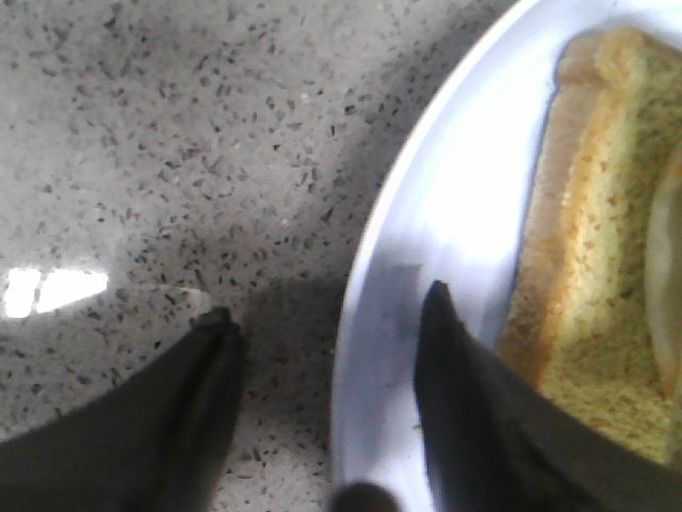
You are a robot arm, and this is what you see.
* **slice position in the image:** (596, 266)
